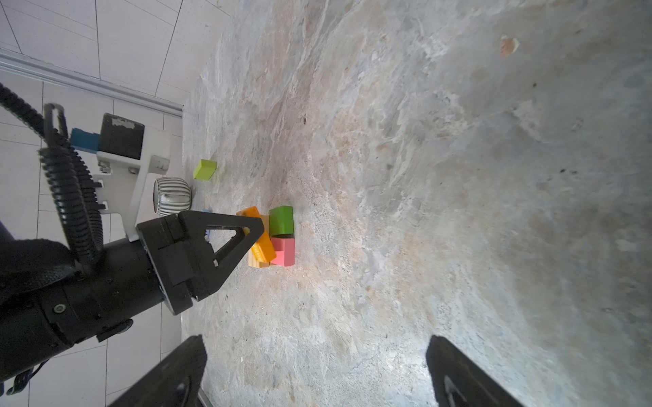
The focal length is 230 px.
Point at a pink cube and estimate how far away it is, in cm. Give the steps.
Location: (284, 245)
Endpoints: (282, 265), (283, 238)
Apparent size = sqrt((283 - 282)^2 + (265 - 238)^2) = 27 px
Physical size: about 2.9 cm
Depth = focal length * physical size / apparent size = 230 * 2.9 / 27 = 24.7 cm
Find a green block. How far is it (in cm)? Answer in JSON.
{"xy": [282, 222], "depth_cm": 26.2}
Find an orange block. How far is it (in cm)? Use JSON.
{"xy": [263, 252], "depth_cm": 25.9}
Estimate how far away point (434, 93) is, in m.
0.15
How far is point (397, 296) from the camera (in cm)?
17.2
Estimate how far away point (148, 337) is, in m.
0.68
